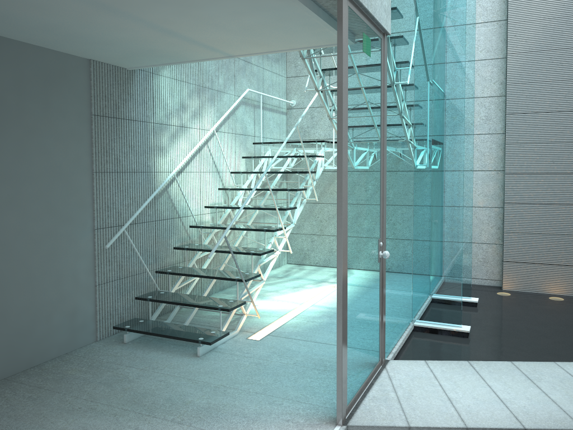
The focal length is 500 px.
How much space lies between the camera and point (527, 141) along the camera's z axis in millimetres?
5115

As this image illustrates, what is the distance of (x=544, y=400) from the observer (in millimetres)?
2617

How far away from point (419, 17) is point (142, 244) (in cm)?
282

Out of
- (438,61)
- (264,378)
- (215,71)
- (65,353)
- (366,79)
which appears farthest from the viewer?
(215,71)

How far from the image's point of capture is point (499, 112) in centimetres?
538

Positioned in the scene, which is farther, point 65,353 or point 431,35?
point 431,35

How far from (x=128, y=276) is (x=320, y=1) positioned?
2536 millimetres

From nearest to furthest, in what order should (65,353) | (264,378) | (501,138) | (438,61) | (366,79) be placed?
(366,79), (264,378), (65,353), (438,61), (501,138)

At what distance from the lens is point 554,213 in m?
5.05

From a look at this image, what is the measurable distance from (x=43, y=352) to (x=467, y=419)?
2.55 meters

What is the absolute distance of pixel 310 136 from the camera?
6.30 metres

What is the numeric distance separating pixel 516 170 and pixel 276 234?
272 cm

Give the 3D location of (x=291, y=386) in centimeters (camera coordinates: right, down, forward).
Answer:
(3, 107, 281)

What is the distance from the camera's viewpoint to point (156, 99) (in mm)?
4112

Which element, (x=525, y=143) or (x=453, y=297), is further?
(x=525, y=143)

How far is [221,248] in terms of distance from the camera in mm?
4092

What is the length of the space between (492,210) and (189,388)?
399 centimetres

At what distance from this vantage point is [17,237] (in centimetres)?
299

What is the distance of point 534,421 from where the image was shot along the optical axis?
2395 mm

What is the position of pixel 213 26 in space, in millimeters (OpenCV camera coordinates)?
(-396, -931, 2689)

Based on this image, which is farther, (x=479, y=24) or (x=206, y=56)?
(x=479, y=24)

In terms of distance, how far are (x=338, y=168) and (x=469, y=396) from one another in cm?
146

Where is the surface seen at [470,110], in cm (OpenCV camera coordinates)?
(172, -81, 462)
